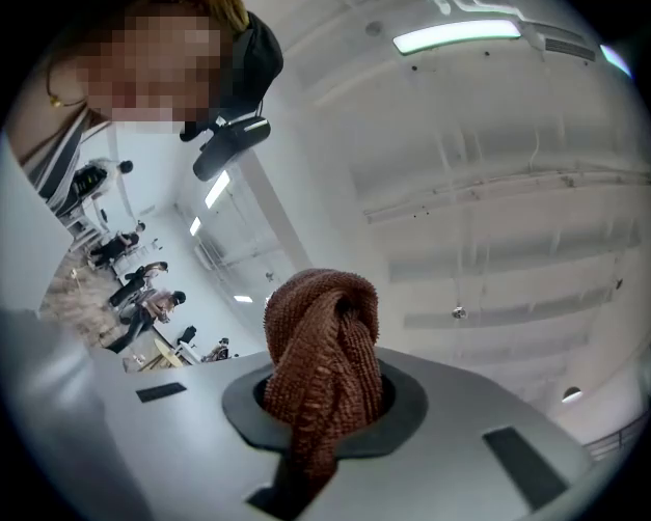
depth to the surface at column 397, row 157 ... 65.2 in
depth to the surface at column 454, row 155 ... 51.7 in
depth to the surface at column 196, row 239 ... 213.3 in
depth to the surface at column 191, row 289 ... 203.2 in
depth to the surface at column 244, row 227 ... 149.8 in
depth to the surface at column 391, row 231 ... 90.3 in
